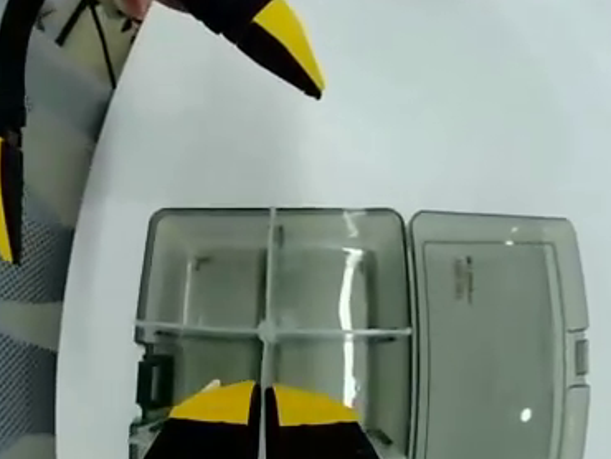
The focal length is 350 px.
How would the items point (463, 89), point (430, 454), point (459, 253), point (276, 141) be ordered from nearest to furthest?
point (430, 454) → point (459, 253) → point (276, 141) → point (463, 89)

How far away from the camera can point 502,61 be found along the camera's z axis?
0.254m

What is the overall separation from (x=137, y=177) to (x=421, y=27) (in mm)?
268

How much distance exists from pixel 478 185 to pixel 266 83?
0.532 feet

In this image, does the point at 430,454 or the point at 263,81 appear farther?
the point at 263,81

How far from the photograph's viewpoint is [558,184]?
21.0 cm

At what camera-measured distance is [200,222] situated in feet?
0.504

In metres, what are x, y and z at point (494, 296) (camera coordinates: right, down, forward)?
(0.097, 0.033, 0.157)

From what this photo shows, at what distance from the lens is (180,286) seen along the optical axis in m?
0.181

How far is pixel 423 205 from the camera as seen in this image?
0.202 m

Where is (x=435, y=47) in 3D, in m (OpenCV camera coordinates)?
(0.115, -0.154, 0.255)

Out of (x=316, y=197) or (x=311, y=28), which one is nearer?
(x=316, y=197)

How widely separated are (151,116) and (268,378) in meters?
0.194

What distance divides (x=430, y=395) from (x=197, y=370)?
0.117 m

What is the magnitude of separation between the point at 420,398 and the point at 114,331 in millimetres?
165

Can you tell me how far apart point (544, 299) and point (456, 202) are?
8.1 centimetres

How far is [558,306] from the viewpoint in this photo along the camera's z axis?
0.155m

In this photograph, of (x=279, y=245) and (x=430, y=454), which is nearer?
(x=430, y=454)

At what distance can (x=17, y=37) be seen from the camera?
86 millimetres

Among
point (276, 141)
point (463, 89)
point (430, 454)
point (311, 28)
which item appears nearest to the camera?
point (430, 454)

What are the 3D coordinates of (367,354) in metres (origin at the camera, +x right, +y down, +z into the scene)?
(0.033, 0.064, 0.172)

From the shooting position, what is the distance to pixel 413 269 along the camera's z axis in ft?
0.491

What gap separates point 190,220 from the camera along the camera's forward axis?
0.497 ft
